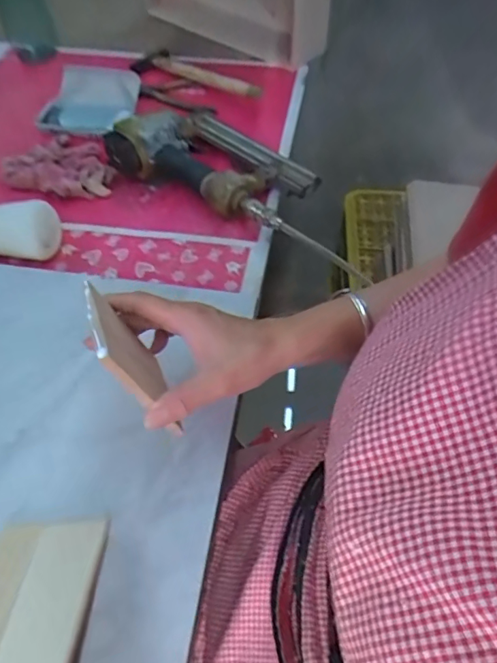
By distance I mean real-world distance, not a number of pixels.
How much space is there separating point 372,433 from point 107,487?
0.868ft

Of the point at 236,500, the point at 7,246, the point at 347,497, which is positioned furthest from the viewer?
the point at 7,246

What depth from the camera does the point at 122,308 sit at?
0.399m

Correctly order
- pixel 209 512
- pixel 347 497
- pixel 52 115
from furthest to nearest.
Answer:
pixel 52 115
pixel 209 512
pixel 347 497

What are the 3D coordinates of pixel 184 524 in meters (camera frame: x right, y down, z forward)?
(-0.050, 0.153, 0.398)

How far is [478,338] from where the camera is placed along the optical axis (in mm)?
215

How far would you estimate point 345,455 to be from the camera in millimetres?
243

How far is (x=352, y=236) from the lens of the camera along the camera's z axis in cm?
114.0

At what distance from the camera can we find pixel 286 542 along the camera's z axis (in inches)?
15.33

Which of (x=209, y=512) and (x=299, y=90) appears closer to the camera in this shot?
(x=209, y=512)

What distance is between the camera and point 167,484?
1.361 feet

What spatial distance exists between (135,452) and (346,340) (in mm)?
203

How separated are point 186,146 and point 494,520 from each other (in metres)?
0.573

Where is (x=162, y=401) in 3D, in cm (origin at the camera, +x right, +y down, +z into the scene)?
(-6.1, 5.0, 35.7)

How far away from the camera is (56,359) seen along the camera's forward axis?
0.482 meters

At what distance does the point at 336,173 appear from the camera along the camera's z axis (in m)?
1.783

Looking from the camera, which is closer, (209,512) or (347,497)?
(347,497)

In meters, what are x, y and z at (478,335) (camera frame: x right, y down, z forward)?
(0.099, 0.002, 0.215)

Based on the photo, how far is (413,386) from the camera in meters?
0.227

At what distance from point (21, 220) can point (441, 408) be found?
52.6 cm

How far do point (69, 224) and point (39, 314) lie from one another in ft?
0.477

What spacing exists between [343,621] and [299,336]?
21.0 cm

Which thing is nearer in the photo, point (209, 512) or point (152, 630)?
point (152, 630)
